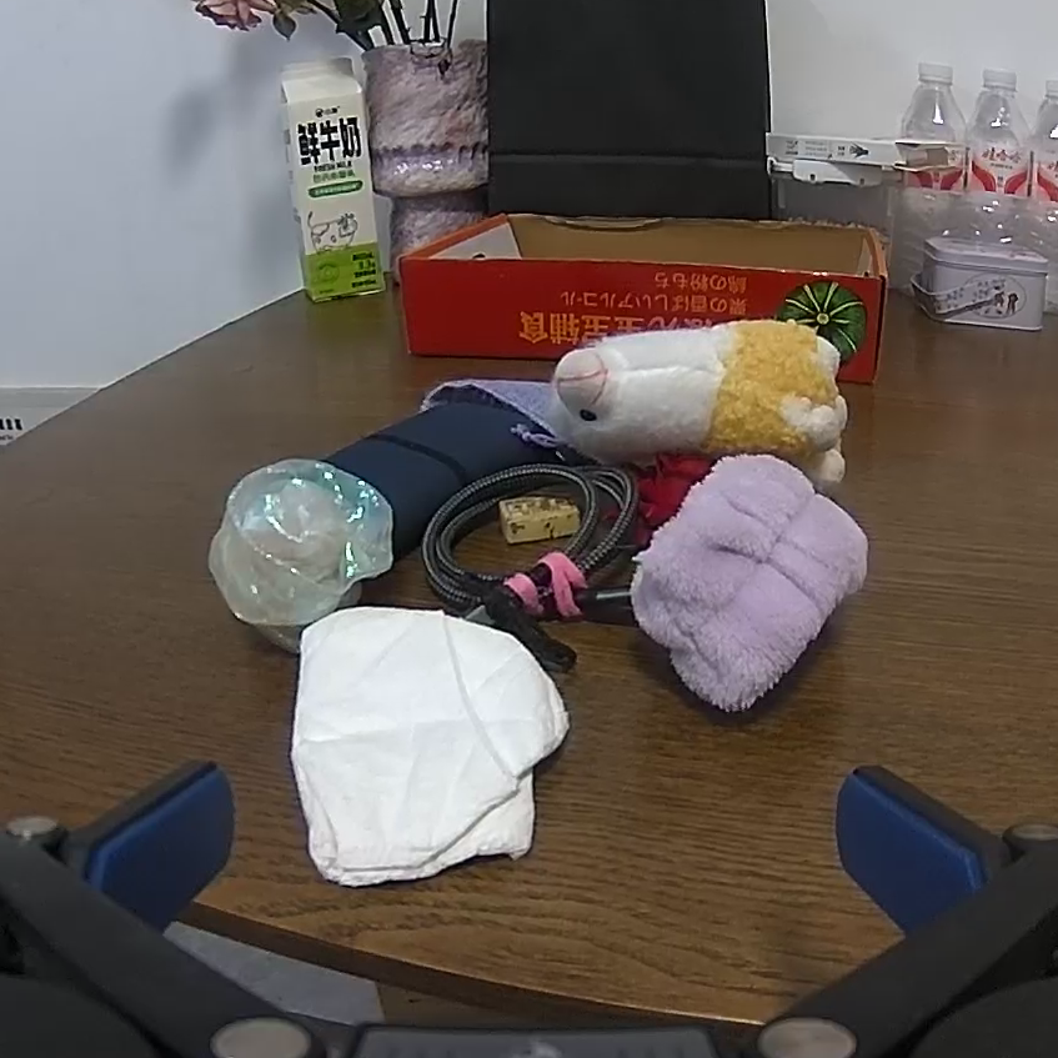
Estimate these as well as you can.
Q1. Edge to edge, how wide is the purple fuzzy cloth? Tell me briefly.
A1. The purple fuzzy cloth: about 5.5 cm.

Q2. Which is nearer to the camera, would you say: the red cardboard box or the purple fuzzy cloth? Tell me briefly.
A2. The purple fuzzy cloth, by the look of it.

Q3. What is the distance between the purple fuzzy cloth seen at column 747, row 573 and the red cardboard box seen at column 511, row 285, measured point to point? Tell me briefly.
A3. Looks like 38.9 cm.

